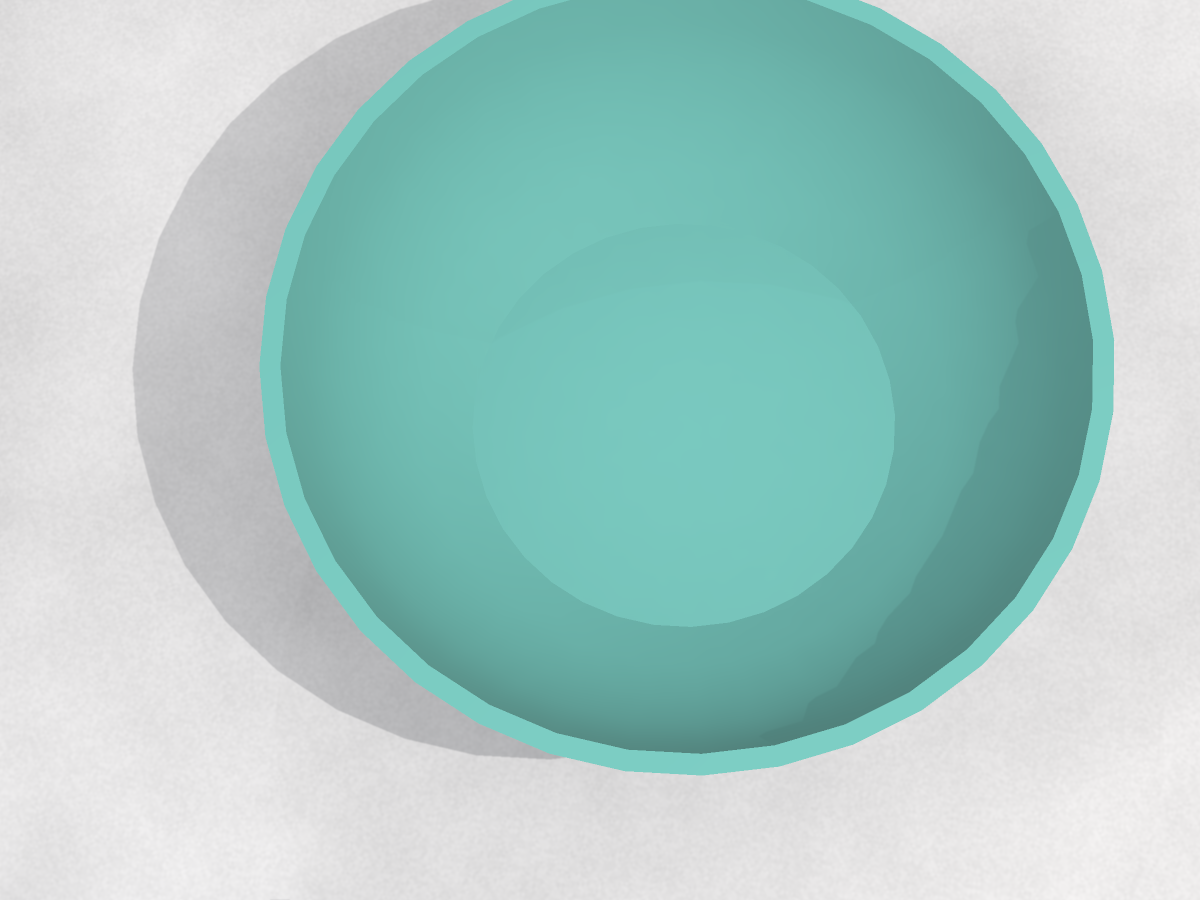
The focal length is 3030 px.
The image puts the bowl at [687, 375] at a depth of 46.2 cm.
As the crow flies, the bowl at [687, 375] to pixel [1067, 243] is 6.3 cm.
The z-distance from the camera to pixel [295, 730] is 45.1 cm.
Pixel [814, 100] and pixel [818, 42] sit about 1.0 cm from each other.
